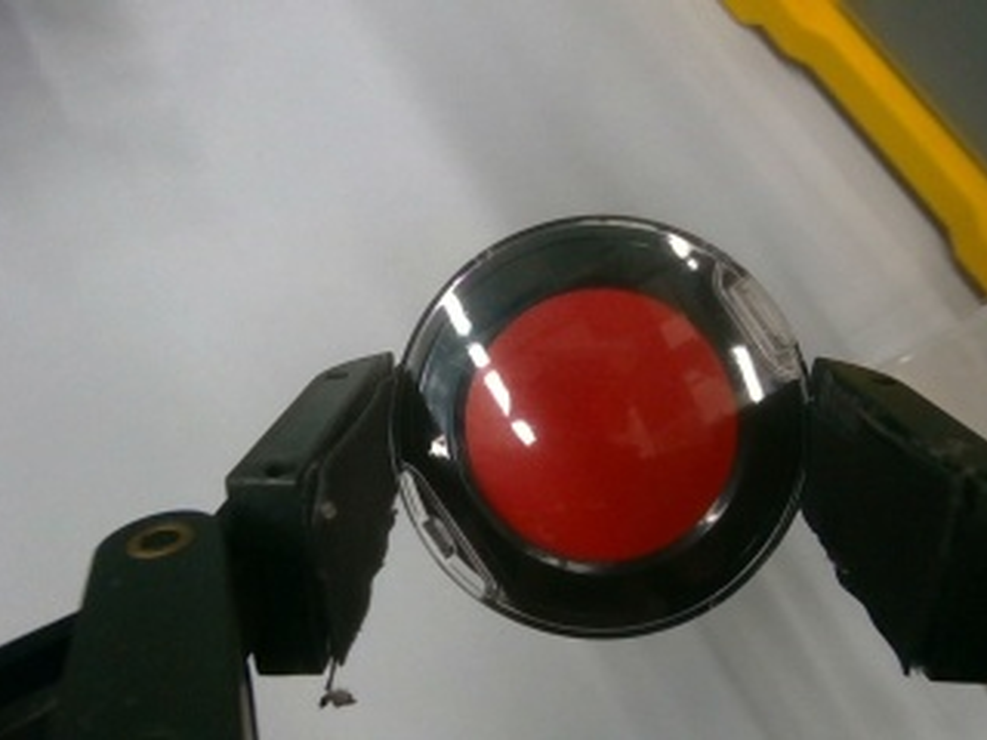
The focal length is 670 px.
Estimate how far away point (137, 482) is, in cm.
20.4
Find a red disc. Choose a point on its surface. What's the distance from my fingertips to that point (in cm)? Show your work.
Where the fingertips would meet: pixel (585, 408), depth ≈ 11.2 cm
Red disc: pixel (596, 420), depth ≈ 8.2 cm
Forward = object depth - fingertip depth = 8.2 - 11.2 = -3.0 cm
Right of the fingertips ≈ -0.1 cm
Down from the fingertips ≈ 0.0 cm
Distance = √(forward² + right² + down²) = √((-3.0)² + (-0.1)² + 0.0²) = 3.0 cm
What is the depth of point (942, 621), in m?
0.07
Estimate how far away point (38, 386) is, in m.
0.21
